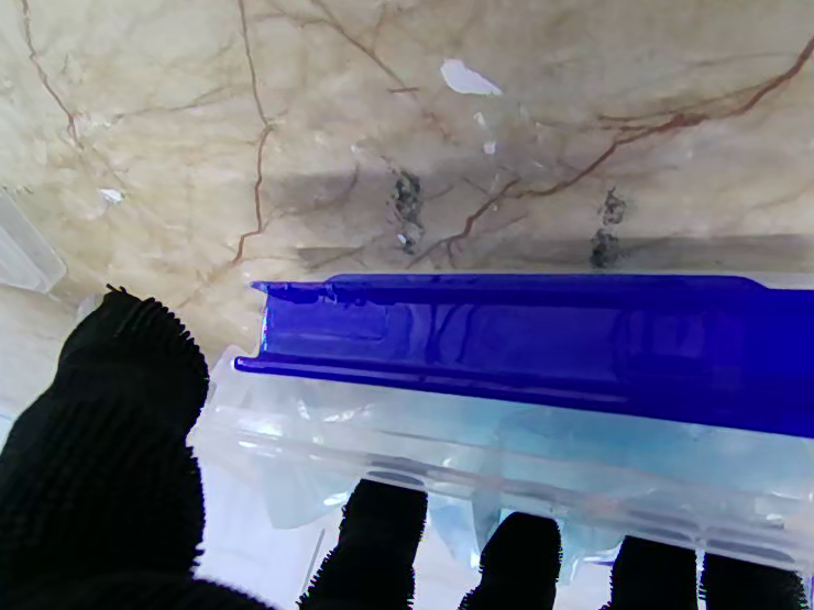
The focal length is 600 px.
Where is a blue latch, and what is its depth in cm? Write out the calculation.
Position in the image: (575, 351)
Edge pixels: (560, 406), (573, 274)
Size in pixels = sqrt((573 - 560)^2 + (406 - 274)^2) = 133 px
True size: about 2.8 cm
Depth = focal length * true size / size in pixels = 600 * 2.8 / 133 = 12.6 cm
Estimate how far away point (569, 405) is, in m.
0.119
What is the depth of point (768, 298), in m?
0.107
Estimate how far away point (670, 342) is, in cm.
11.3
